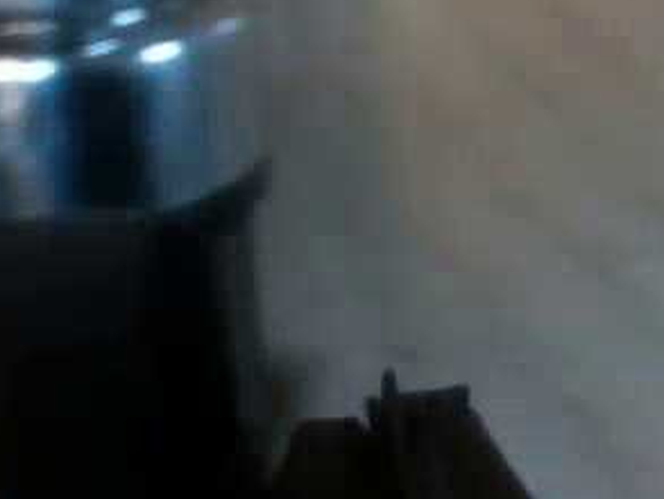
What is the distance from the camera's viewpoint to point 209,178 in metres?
0.101

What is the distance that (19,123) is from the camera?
0.318 feet

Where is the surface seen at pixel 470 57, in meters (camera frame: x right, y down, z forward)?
(0.011, -0.015, 0.109)

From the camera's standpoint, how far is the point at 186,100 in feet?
0.321

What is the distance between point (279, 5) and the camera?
107 mm

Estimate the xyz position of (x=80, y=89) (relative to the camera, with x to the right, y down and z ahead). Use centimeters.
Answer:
(-1.7, -1.1, 9.5)

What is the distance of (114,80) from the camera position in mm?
95

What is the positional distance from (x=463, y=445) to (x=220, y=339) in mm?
21

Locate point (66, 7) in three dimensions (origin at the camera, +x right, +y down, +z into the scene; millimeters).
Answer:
(-18, -17, 95)

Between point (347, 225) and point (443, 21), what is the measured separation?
20 mm

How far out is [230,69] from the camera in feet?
0.328

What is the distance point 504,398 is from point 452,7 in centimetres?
3.9

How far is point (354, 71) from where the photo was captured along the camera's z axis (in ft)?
0.359

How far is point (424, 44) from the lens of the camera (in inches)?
4.26

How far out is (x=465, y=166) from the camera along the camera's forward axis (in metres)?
0.114

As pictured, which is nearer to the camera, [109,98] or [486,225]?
[109,98]

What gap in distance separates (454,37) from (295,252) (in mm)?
24

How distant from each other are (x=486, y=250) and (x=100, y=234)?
0.035 metres
